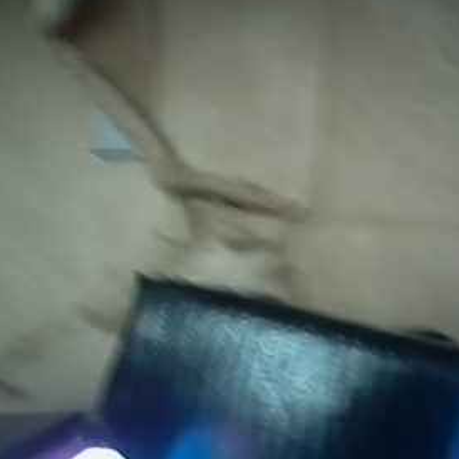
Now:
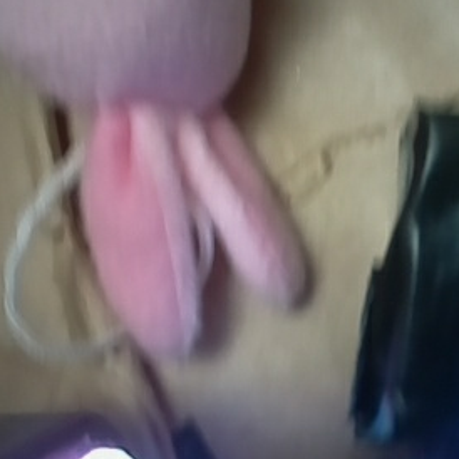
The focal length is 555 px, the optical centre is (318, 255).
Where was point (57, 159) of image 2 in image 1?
out of view
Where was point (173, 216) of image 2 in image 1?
out of view
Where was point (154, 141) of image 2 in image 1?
out of view
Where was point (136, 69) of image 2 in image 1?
out of view
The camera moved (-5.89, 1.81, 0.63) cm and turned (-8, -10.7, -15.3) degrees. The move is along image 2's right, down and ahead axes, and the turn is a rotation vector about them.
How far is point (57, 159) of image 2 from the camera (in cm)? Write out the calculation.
Match in image 1: out of view, so can't triangulate
Depth ≈ 8.9 cm
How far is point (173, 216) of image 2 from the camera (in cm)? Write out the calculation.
Match in image 1: out of view, so can't triangulate
Depth ≈ 7.1 cm
